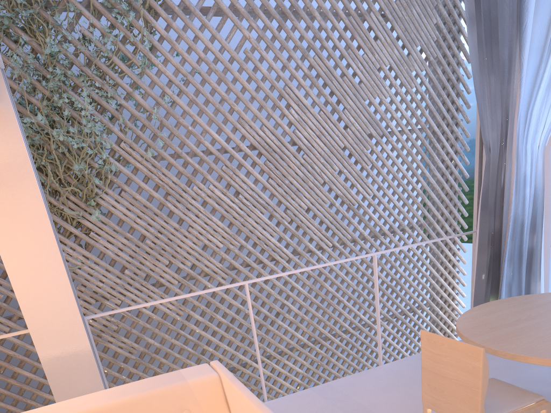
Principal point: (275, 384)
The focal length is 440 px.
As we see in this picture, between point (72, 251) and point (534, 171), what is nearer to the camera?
point (534, 171)

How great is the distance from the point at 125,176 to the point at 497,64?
3.19 m

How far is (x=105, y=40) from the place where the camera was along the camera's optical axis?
2434 mm

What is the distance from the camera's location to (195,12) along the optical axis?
2.65 m

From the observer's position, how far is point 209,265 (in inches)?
123

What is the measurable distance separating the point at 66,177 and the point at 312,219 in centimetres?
173

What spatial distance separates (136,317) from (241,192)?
113cm

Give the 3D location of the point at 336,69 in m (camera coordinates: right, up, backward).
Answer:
(0.44, 2.31, -3.25)

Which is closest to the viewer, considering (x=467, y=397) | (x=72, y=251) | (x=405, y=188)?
(x=467, y=397)

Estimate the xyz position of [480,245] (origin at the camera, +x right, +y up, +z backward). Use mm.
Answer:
(863, 586, -1865)

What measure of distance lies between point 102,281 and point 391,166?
2.55 metres

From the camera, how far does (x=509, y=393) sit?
1.12 m

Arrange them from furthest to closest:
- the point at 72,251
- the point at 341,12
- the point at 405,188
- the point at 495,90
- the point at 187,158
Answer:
the point at 405,188 → the point at 341,12 → the point at 187,158 → the point at 72,251 → the point at 495,90

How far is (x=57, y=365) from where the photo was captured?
1.36 m

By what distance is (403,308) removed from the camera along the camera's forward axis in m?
4.16

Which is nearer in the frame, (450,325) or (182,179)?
(182,179)

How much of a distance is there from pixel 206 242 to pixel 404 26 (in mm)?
2288

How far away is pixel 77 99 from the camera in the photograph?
248 cm

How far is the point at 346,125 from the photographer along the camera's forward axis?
3412 millimetres

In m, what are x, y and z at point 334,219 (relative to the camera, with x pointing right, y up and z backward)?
(0.47, 1.32, -3.54)

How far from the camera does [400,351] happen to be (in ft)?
14.1

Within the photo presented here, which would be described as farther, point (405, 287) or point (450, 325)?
point (450, 325)

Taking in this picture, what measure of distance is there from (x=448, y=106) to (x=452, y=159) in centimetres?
45
